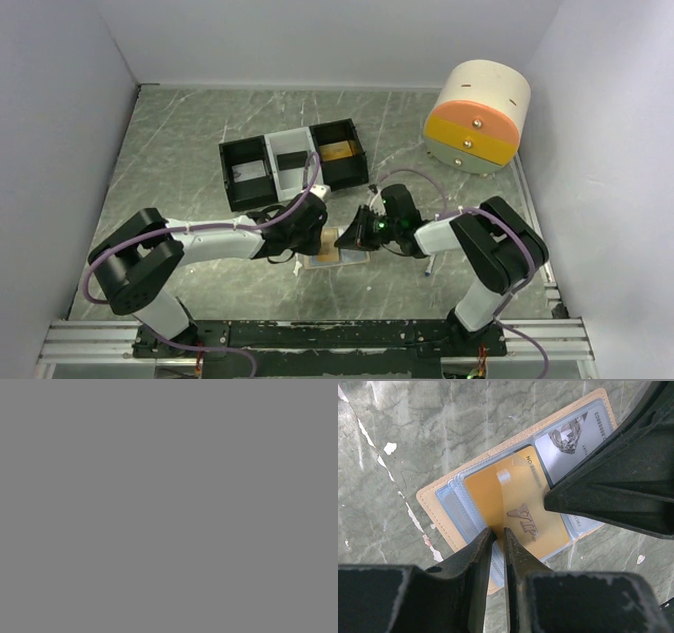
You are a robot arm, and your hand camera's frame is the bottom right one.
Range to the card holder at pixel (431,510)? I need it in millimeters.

Around 149 millimeters.

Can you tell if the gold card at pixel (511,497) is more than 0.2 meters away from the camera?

nope

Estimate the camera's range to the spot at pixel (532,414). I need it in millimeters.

149 millimeters, roughly.

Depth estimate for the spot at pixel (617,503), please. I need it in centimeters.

12.8 centimeters or so.

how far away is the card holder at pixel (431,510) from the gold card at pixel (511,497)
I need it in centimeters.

~5.9 centimeters

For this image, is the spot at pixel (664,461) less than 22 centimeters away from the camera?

yep

